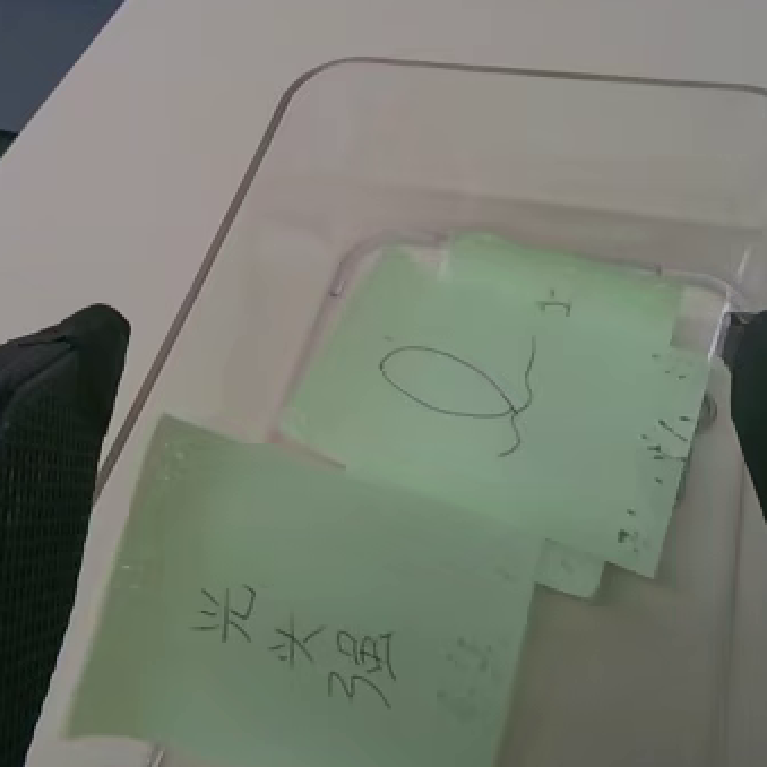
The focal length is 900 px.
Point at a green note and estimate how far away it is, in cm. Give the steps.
Pixel: (299, 627)
Edges: (115, 574), (515, 675)
Span in pixels = √((515 − 115)² + (675 − 574)²) = 413 px
Real span ≈ 7.3 cm
Depth = focal length × real span / span in pixels = 900 × 7.3 / 413 = 15.9 cm
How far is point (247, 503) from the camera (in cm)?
17.3
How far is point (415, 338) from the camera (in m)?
0.194
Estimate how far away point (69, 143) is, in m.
0.258
